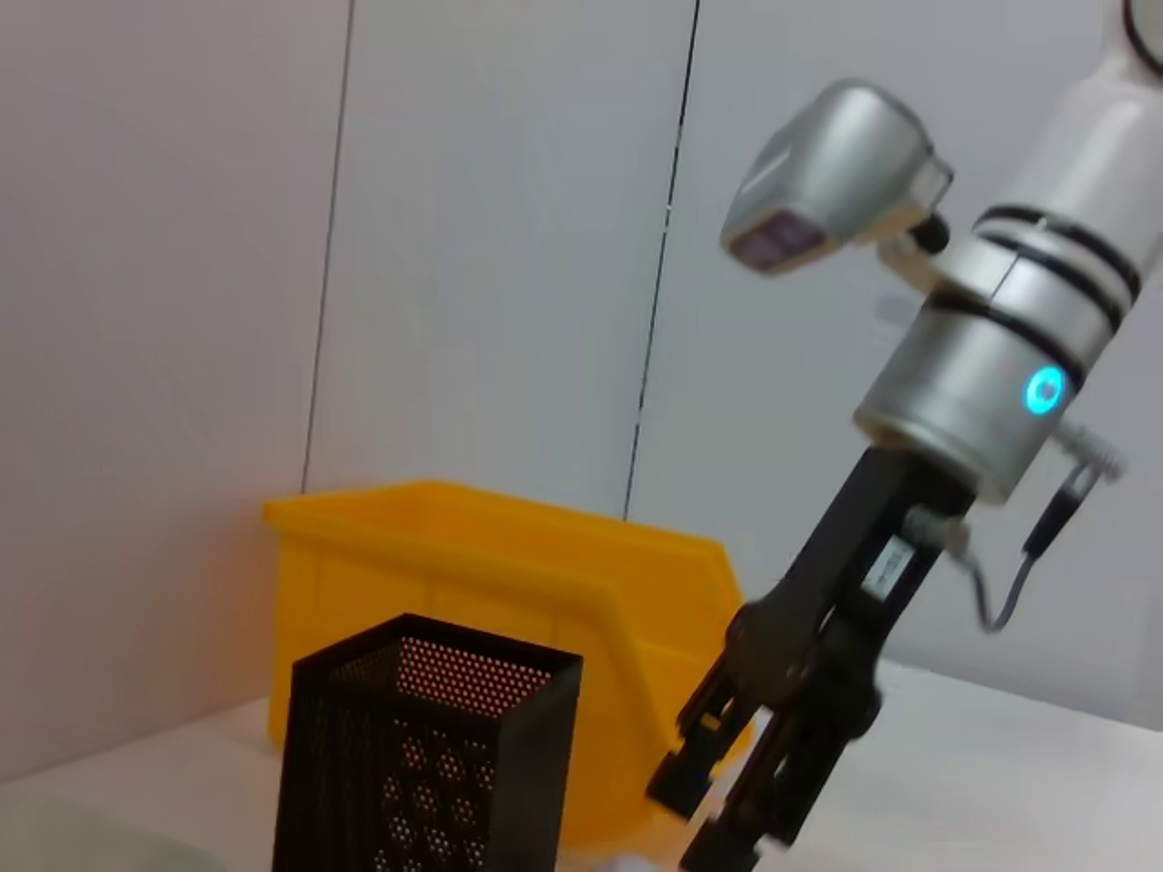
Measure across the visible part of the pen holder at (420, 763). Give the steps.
Real size ≈ 9.4 cm
Opposite edges: (286, 737), (568, 765)
Size in pixels = √((568 − 286)² + (765 − 737)²) = 283 px
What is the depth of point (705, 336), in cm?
92.2
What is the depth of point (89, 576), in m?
0.48
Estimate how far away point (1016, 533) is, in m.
0.81
